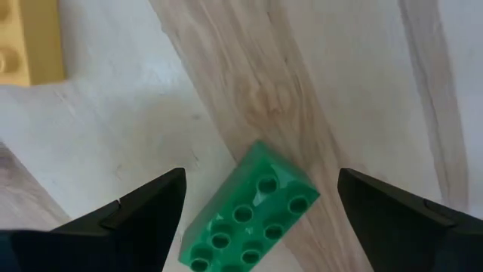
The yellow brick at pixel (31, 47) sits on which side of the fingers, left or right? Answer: left
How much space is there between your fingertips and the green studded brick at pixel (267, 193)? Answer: 1.3 centimetres
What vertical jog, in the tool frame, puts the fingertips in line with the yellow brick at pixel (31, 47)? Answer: up: 5.6 centimetres
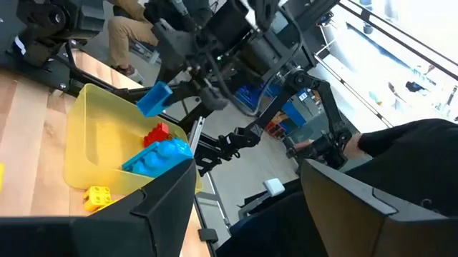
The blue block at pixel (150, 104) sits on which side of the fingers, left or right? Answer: left
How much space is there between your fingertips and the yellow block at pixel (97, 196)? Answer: 31.6 centimetres
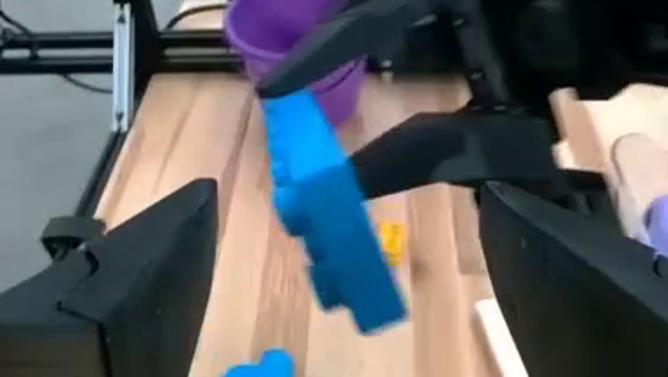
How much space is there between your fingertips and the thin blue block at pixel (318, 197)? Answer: 1.5 centimetres
